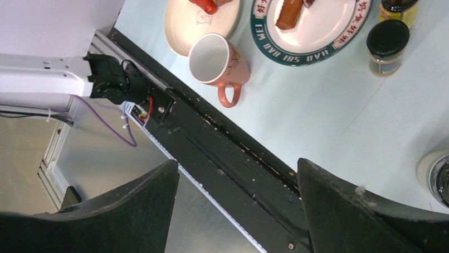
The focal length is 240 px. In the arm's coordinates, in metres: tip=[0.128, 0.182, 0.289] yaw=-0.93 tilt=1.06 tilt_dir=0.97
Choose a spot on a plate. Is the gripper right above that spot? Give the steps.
Plate: pixel (301, 46)
Going straight down, the gripper lands at: (324, 157)
Error right in the picture ≈ -0.030 m
Error up in the picture ≈ 0.189 m
Picture right, in the arm's axes = (cos(yaw), sin(yaw)) = (cos(-0.93), sin(-0.93)) = (0.598, -0.802)
Picture up, in the arm's axes = (-sin(yaw), cos(yaw)) = (0.802, 0.598)
Move = error right × picture right + error up × picture up = -0.030 × (0.598, -0.802) + 0.189 × (0.802, 0.598) = (0.134, 0.137) m
Goal = tip + move = (0.128, 0.182) + (0.134, 0.137) = (0.262, 0.319) m
Distance to move = √(0.134² + 0.137²) = 0.192 m
Lined up (within 0.02 m)? 0.192 ≥ 0.02, so no
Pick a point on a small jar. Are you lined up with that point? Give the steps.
Small jar: pixel (389, 34)
Going straight down, the gripper lands at: (324, 157)
Error right in the picture ≈ 0.094 m
Error up in the picture ≈ 0.136 m
Picture right, in the arm's axes = (cos(yaw), sin(yaw)) = (cos(-0.93), sin(-0.93)) = (0.598, -0.802)
Picture up, in the arm's axes = (-sin(yaw), cos(yaw)) = (0.802, 0.598)
Move = error right × picture right + error up × picture up = 0.094 × (0.598, -0.802) + 0.136 × (0.802, 0.598) = (0.165, 0.006) m
Goal = tip + move = (0.128, 0.182) + (0.165, 0.006) = (0.293, 0.188) m
Distance to move = √(0.165² + 0.006²) = 0.165 m
Lined up (within 0.02 m)? 0.165 ≥ 0.02, so no
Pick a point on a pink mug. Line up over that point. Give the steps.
Pink mug: pixel (227, 63)
Going straight down, the gripper lands at: (324, 157)
Error right in the picture ≈ -0.118 m
Error up in the picture ≈ 0.143 m
Picture right, in the arm's axes = (cos(yaw), sin(yaw)) = (cos(-0.93), sin(-0.93)) = (0.598, -0.802)
Picture up, in the arm's axes = (-sin(yaw), cos(yaw)) = (0.802, 0.598)
Move = error right × picture right + error up × picture up = -0.118 × (0.598, -0.802) + 0.143 × (0.802, 0.598) = (0.044, 0.180) m
Goal = tip + move = (0.128, 0.182) + (0.044, 0.180) = (0.172, 0.362) m
Distance to move = √(0.044² + 0.180²) = 0.185 m
Lined up before moving (within 0.02 m)? 0.185 ≥ 0.02, so no
